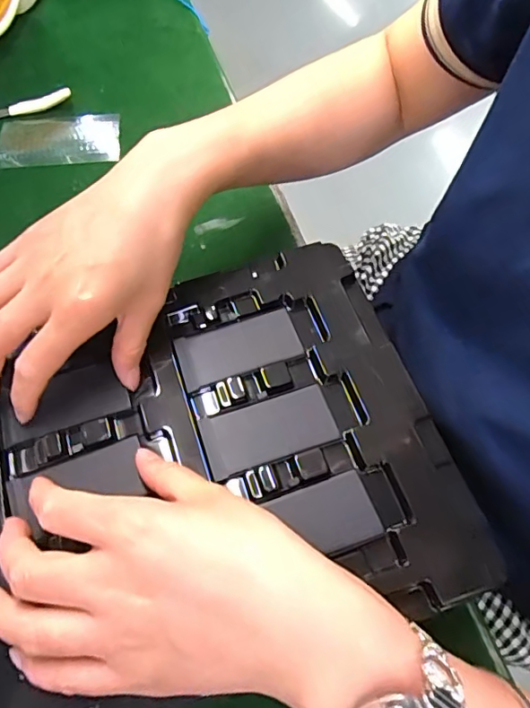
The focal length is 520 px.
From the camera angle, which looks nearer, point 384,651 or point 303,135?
point 384,651

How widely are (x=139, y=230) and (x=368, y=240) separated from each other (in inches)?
13.39

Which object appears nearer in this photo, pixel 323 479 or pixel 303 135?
pixel 323 479

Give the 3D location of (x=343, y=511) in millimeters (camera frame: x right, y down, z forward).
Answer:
(40, 83, 299)

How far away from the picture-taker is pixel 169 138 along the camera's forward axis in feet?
0.965

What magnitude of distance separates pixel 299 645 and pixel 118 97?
492mm

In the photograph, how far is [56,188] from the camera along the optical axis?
0.423 metres

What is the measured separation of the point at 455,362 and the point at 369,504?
0.314 feet

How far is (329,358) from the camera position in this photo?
332 mm

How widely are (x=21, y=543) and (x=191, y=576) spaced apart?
9.2cm

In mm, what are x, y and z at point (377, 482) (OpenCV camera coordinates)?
(60, 69, 307)

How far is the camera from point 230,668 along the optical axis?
0.224 m

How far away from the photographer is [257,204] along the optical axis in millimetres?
418

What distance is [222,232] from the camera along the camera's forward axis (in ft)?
1.343

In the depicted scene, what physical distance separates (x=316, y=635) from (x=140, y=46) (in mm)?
554

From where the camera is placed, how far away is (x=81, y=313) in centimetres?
26.2

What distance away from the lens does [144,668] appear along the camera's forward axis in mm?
227

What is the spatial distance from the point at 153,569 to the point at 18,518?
3.76 inches

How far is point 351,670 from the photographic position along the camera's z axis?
21.9 centimetres

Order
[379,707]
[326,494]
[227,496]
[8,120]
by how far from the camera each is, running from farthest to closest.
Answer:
[8,120] > [326,494] > [227,496] > [379,707]

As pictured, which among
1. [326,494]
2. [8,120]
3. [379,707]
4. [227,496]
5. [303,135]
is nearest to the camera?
[379,707]

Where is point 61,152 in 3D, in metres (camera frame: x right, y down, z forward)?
(-0.182, -0.181, 0.433)

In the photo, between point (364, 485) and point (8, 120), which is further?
point (8, 120)
